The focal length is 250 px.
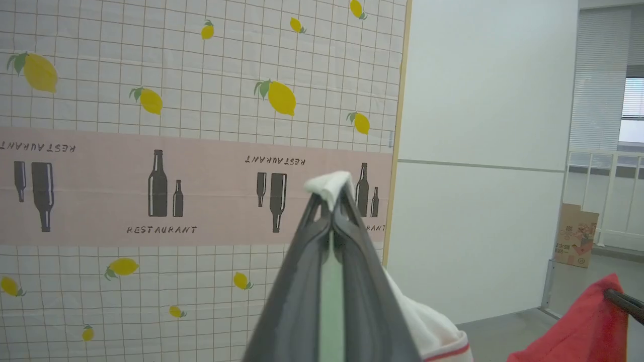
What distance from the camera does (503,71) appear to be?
3.767 ft

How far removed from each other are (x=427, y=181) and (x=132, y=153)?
105.9 cm

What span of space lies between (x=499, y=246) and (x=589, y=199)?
2427 mm

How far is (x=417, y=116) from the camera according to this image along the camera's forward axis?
103.9 centimetres

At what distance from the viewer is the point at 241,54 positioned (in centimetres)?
64.9

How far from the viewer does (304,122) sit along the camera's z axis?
2.362 feet

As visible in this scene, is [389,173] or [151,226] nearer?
[151,226]

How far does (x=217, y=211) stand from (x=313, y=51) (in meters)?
0.531

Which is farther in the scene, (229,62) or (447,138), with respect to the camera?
(447,138)

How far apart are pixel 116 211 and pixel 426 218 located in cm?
110.5

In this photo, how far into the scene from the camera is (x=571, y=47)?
127.6 cm

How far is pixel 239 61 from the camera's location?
2.130 ft

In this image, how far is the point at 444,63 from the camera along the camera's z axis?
105.0 cm

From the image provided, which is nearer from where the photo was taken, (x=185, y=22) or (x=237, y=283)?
(x=185, y=22)

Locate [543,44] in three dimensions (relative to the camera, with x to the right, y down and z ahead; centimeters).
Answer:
(114.4, -66.4, 121.4)

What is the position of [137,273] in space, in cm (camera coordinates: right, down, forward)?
(-49.5, 27.0, 63.5)

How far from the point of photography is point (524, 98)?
120.6 centimetres

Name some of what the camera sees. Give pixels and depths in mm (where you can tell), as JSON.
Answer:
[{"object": "lemon-and-bottle patterned screen", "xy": [201, 151], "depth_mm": 649}, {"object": "cardboard box", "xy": [576, 236], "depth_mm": 2107}, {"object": "white sleeve", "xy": [433, 332]}]
